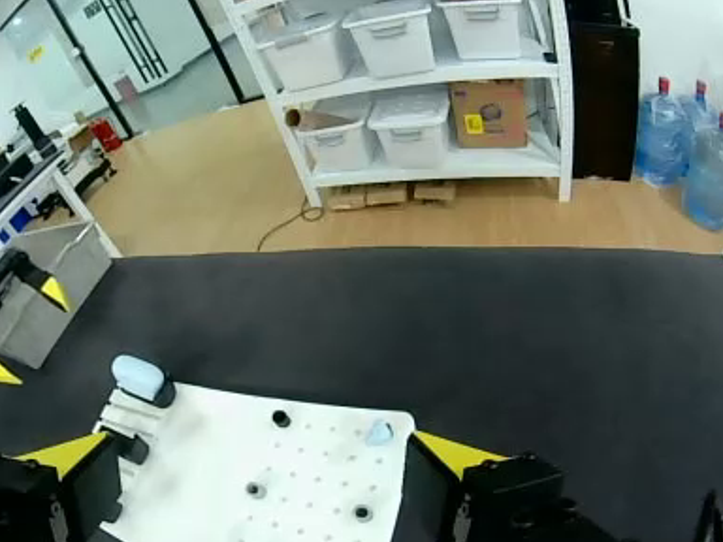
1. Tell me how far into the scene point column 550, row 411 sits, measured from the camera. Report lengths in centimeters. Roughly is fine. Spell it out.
twenty-six centimetres
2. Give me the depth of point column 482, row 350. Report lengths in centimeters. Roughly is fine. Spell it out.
thirty-one centimetres
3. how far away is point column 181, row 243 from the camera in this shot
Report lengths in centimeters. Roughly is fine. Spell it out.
one hundred ninety-six centimetres
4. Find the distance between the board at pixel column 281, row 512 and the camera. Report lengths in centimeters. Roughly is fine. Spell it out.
twenty-three centimetres
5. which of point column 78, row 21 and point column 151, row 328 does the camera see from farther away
point column 78, row 21
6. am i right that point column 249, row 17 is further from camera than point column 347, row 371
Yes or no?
yes
